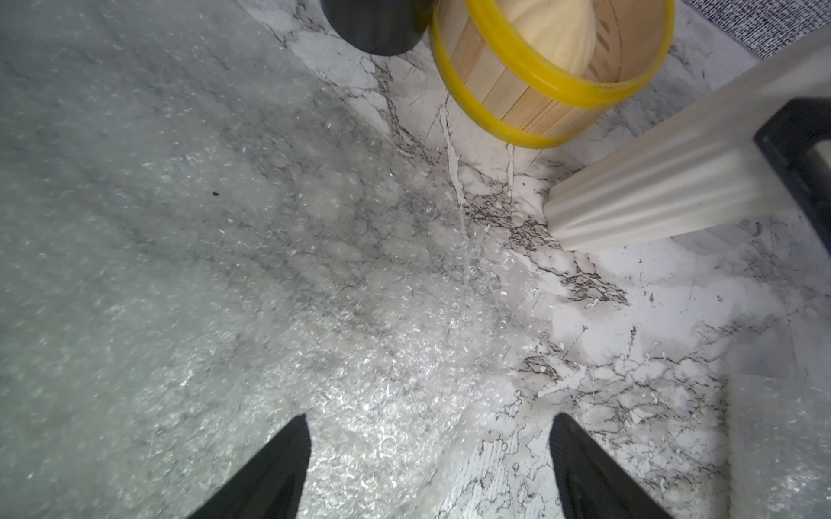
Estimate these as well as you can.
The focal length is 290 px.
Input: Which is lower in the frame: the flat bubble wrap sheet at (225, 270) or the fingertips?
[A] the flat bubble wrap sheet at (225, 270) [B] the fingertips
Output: [B]
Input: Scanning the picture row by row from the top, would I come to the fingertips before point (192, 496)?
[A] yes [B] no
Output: [A]
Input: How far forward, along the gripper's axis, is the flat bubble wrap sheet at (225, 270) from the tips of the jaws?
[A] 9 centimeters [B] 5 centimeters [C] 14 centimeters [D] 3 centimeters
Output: [A]
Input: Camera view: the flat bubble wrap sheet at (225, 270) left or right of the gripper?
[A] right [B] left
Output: [B]
